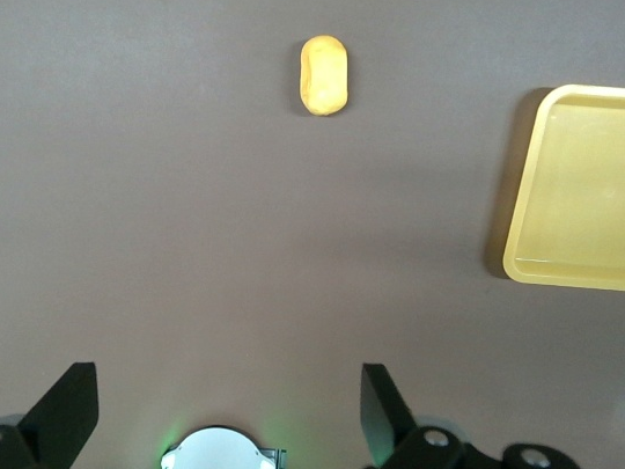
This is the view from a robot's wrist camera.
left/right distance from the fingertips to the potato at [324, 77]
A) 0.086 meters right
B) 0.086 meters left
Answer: A
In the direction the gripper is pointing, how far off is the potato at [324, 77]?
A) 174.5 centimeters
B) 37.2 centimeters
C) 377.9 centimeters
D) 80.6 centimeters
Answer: B
